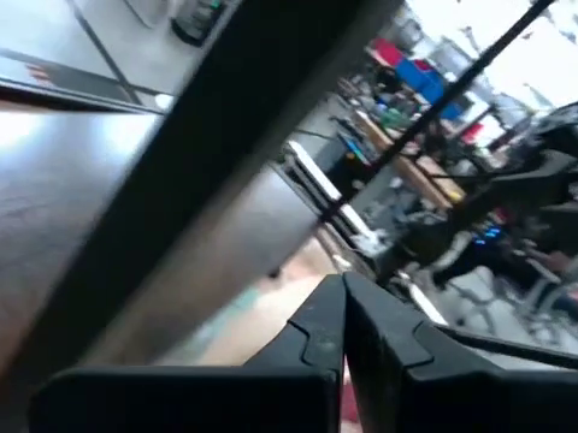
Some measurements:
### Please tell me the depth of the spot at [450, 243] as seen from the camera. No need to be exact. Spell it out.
Six hundred sixty-two millimetres.

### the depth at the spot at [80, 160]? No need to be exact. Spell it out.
Two hundred eighty-one millimetres.

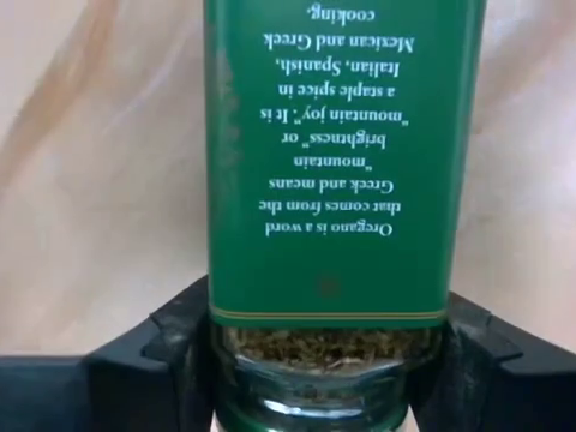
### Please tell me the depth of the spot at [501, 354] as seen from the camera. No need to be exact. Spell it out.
Sixty-two millimetres.

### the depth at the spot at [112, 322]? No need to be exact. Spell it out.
One hundred twenty-six millimetres.

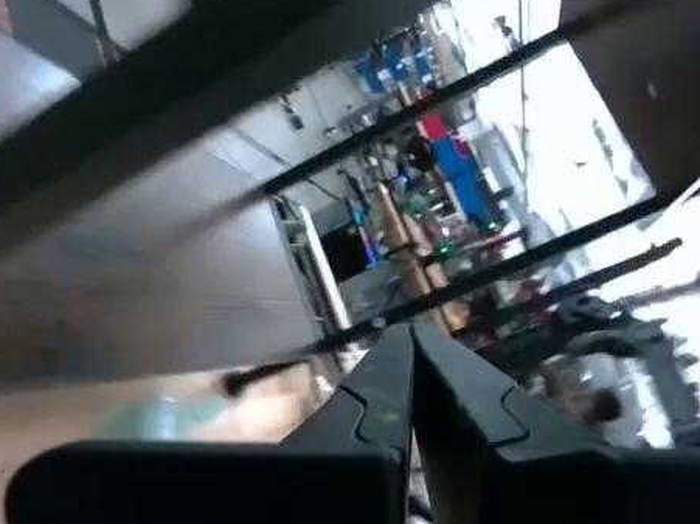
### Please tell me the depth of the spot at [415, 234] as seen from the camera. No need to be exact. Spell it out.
Two thousand two hundred ninety-one millimetres.

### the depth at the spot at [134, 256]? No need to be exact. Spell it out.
Three hundred seven millimetres.

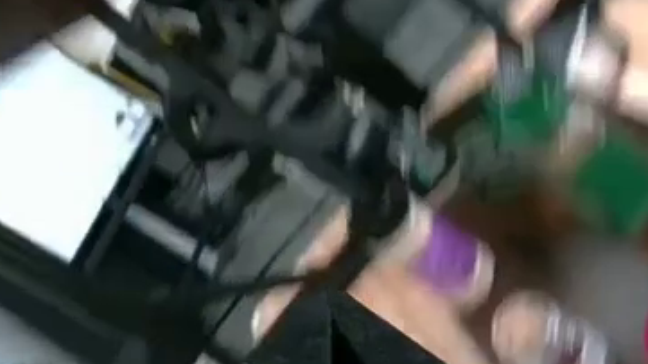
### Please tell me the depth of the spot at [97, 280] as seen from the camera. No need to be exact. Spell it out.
Seven hundred fifty-four millimetres.

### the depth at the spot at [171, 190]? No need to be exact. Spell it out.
Three thousand five hundred forty-four millimetres.

